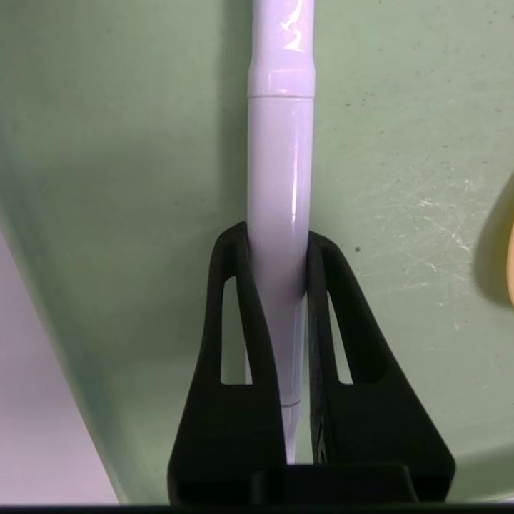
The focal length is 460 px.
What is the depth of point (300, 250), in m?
0.139
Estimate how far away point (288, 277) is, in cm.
14.1
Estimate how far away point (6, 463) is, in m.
0.150
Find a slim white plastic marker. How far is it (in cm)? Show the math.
Pixel: (280, 172)
Edges: (247, 228), (308, 229)
Apparent size = sqrt((308 - 247)^2 + (229 - 228)^2) = 61 px
True size: about 1.8 cm
Distance = focal length * true size / apparent size = 460 * 1.8 / 61 = 13.6 cm
